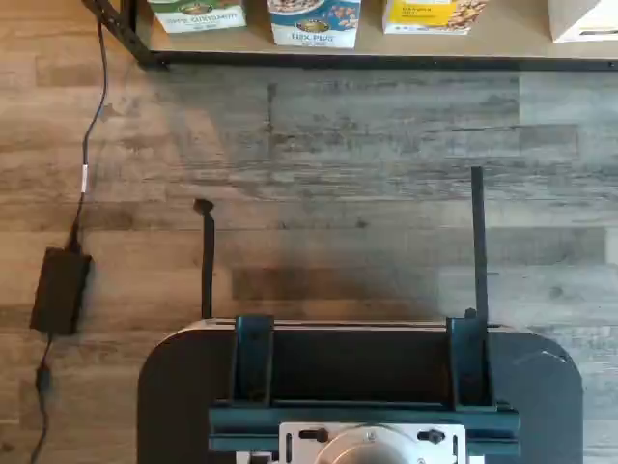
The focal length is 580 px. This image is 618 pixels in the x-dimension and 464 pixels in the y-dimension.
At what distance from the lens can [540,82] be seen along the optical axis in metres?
1.001

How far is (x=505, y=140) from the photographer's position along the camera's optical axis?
99.4 centimetres

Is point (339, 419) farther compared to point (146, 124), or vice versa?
point (146, 124)

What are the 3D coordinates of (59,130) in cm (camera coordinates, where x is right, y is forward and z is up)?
(-44.4, 101.0, 19.4)

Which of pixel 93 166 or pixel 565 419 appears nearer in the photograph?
pixel 565 419

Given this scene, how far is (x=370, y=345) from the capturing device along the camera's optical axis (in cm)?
66.4

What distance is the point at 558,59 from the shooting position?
0.937 m

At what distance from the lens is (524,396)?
26.06 inches

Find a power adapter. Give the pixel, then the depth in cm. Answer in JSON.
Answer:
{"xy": [61, 290], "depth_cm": 98.2}

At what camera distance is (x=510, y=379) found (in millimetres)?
663

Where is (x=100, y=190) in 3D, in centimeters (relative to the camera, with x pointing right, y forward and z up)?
(-37.2, 100.5, 8.9)

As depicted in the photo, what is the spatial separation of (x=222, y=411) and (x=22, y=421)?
1.914 feet

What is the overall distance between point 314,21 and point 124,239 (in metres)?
0.480

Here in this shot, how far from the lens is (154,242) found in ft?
3.280

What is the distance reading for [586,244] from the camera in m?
0.989

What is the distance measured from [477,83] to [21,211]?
2.660 ft

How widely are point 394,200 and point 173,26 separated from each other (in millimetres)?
446

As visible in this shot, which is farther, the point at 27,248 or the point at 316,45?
the point at 27,248
